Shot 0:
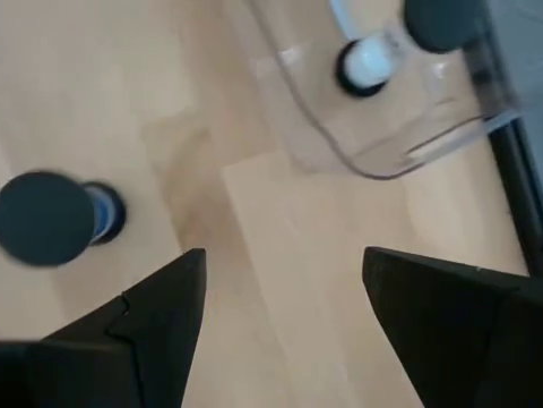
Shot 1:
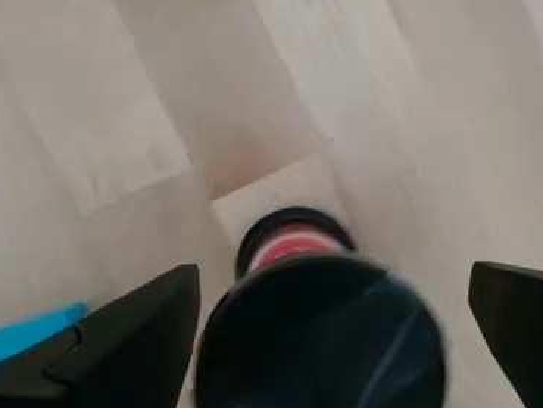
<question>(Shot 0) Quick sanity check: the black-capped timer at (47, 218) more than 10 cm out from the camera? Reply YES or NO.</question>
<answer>YES</answer>
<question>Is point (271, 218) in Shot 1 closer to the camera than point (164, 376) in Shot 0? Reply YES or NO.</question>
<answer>NO</answer>
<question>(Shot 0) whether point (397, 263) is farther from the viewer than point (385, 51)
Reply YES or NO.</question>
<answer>NO</answer>
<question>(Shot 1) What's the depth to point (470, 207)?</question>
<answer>~18.2 cm</answer>
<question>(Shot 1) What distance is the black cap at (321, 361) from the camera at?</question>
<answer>~8.1 cm</answer>
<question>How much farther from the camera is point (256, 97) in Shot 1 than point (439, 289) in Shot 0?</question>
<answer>10.7 cm</answer>
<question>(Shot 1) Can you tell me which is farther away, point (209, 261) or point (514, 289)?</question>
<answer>point (209, 261)</answer>
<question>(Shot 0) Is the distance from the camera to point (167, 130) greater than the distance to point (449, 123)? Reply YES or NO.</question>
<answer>NO</answer>
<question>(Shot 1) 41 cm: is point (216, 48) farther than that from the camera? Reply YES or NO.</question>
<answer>NO</answer>
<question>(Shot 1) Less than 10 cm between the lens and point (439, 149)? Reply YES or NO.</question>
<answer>NO</answer>
